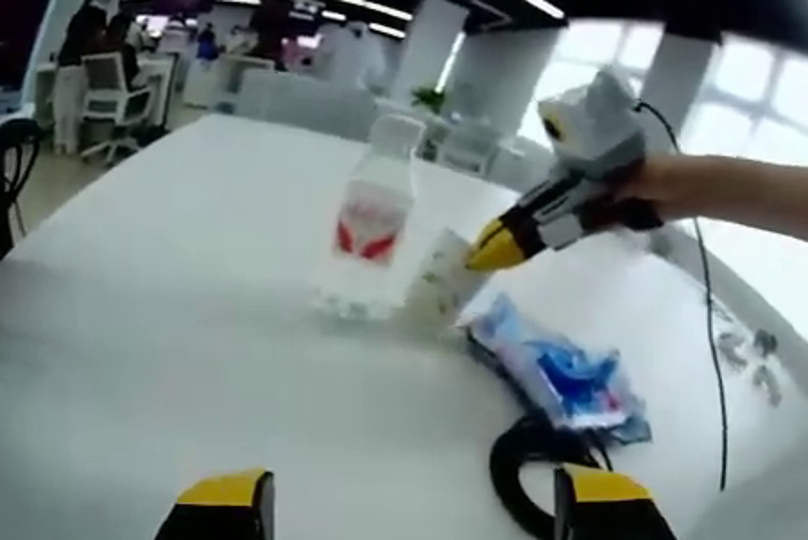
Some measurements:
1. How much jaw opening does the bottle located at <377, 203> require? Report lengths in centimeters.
That'd be about 5.3 cm.
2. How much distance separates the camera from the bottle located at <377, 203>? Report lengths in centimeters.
Approximately 27.7 cm.
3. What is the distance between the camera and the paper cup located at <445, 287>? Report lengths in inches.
Around 13.1 in.
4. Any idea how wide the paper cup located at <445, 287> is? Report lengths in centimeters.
Somewhere near 5.1 cm.
